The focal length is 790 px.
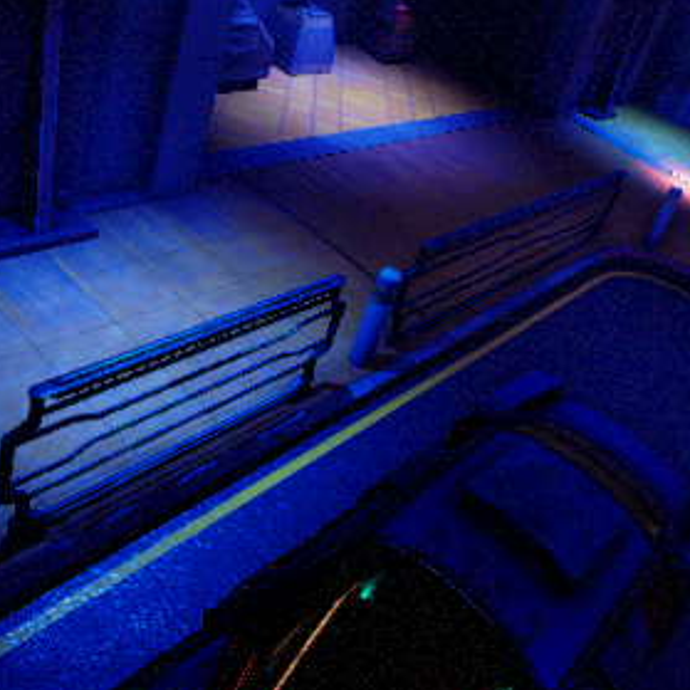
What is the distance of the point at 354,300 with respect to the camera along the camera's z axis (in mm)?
8836

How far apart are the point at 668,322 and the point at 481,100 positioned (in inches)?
268

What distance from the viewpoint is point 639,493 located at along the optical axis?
5534 millimetres

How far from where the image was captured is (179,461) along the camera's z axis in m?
6.67

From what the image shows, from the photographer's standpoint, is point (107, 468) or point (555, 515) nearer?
point (555, 515)

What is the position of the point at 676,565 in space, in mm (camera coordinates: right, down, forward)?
(2127, 1383, 5080)

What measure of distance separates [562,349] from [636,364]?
1.03 metres

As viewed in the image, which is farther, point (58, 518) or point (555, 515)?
point (58, 518)

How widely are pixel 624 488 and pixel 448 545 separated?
5.10 ft

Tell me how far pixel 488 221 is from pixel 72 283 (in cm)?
406

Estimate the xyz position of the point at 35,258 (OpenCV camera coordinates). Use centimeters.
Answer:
(-282, -89, 810)

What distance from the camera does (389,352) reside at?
829cm

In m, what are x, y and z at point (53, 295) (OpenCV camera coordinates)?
(-2.53, -0.52, 7.76)

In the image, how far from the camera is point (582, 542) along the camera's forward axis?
15.1ft

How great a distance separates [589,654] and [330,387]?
12.6 feet

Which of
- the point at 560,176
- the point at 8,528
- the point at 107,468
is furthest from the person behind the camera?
the point at 560,176

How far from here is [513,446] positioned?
211 inches

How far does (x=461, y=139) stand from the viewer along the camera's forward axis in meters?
13.3

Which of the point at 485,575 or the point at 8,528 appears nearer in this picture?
the point at 485,575

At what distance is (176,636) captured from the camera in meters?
5.86

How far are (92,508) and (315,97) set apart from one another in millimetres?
8601

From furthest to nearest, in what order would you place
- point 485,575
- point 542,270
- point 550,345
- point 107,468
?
point 542,270 → point 550,345 → point 107,468 → point 485,575

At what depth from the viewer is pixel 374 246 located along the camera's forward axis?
9820 mm
